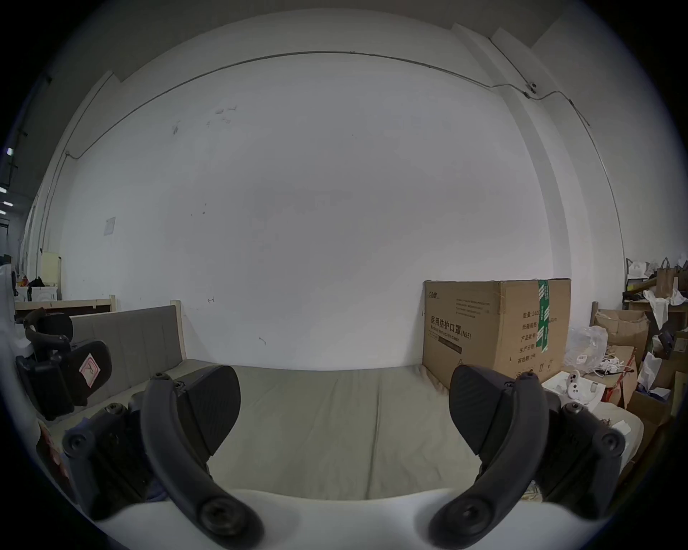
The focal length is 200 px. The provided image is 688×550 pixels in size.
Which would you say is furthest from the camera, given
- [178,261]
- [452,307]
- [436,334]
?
[178,261]

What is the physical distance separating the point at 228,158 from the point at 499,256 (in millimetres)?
1955

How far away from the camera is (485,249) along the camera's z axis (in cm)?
113.7

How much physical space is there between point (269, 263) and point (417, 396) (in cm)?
98.6

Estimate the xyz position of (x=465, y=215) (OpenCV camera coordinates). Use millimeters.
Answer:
(791, -387, 1135)

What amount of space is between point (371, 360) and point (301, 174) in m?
1.156

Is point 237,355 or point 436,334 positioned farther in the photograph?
point 237,355

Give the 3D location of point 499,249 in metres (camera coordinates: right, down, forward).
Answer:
(1.082, -0.180, 1.140)

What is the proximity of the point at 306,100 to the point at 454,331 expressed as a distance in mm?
1732

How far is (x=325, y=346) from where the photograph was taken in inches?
42.25

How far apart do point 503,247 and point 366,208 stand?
1.022 m

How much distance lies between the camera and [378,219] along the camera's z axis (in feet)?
3.655

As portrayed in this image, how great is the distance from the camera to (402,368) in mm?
1043

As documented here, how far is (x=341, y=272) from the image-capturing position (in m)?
1.095

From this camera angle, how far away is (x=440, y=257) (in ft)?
3.694

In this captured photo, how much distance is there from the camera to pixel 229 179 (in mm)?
1068

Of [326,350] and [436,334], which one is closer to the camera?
[436,334]

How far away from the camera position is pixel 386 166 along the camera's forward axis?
112.3 cm

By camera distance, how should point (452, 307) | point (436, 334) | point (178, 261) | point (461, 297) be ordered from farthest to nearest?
1. point (178, 261)
2. point (436, 334)
3. point (452, 307)
4. point (461, 297)

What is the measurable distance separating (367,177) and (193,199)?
1143mm

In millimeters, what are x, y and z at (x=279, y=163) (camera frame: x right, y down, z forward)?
(-397, -686, 1091)

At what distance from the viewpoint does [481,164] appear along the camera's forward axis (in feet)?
3.751

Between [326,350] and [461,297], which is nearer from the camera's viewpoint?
[461,297]
